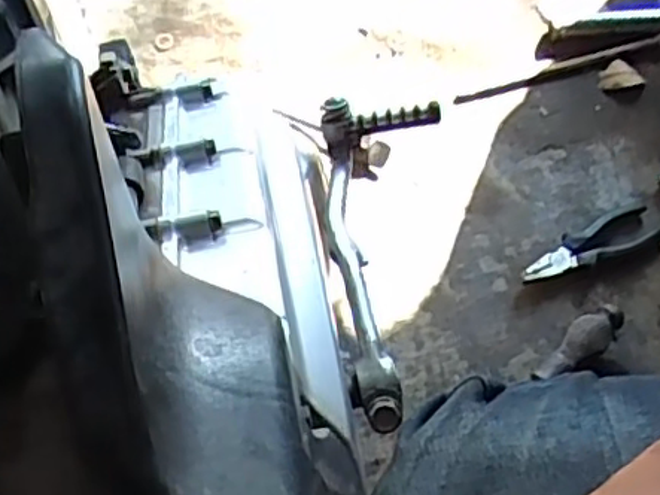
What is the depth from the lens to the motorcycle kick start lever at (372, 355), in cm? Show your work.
Edges: (412, 107), (376, 434)
Physical size parallel to the image plane ≈ 16.6 cm
Size in the image = √((412 − 376)² + (434 − 107)²) = 329 px
Focal length ≈ 850 px
Depth = focal length × physical size ÷ size in the image = 850 × 16.6 ÷ 329 = 42.9 cm
